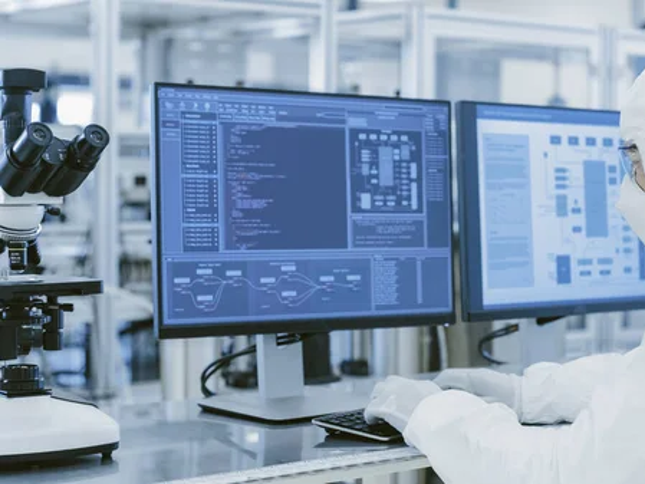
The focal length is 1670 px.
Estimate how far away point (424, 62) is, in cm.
393.8
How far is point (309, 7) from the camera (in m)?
3.778
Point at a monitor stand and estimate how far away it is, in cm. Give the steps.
Pixel: (282, 391)
Edges: (201, 401), (367, 397)
Span in the image = sqrt((367 - 201)^2 + (401 - 397)^2) = 166 px
Physical span ≈ 28.3 cm
Distance from the camera = focal length * physical span / span in the image = 1670 * 28.3 / 166 = 284.7 cm
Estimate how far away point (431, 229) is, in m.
2.963
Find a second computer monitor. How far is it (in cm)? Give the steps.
Pixel: (548, 217)
Edges: (493, 105), (594, 309)
Span in the image = sqrt((594 - 493)^2 + (309 - 105)^2) = 228 px
Physical span ≈ 42.7 cm
Distance from the camera = focal length * physical span / span in the image = 1670 * 42.7 / 228 = 312.8 cm
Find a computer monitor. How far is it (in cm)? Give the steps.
Pixel: (298, 213)
Edges: (154, 204), (450, 219)
Span in the image = sqrt((450 - 154)^2 + (219 - 204)^2) = 296 px
Physical span ≈ 49.9 cm
Distance from the camera = focal length * physical span / span in the image = 1670 * 49.9 / 296 = 281.5 cm
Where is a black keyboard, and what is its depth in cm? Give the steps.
Pixel: (356, 427)
Edges: (312, 420), (400, 435)
Span in the image = sqrt((400 - 312)^2 + (435 - 420)^2) = 89 px
Physical span ≈ 14.1 cm
Distance from the camera = focal length * physical span / span in the image = 1670 * 14.1 / 89 = 264.6 cm
